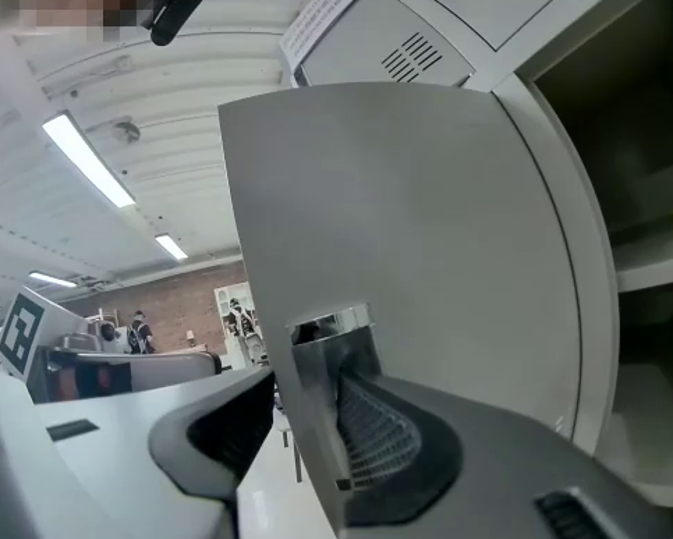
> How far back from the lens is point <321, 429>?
10.4 centimetres
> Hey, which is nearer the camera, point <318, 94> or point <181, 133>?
point <318, 94>
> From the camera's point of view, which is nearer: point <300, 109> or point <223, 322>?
point <300, 109>
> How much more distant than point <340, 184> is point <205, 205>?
255.9 centimetres
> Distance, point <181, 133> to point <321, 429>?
231.1 centimetres
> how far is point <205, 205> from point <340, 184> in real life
333.0 centimetres
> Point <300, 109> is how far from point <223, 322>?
491.2 centimetres
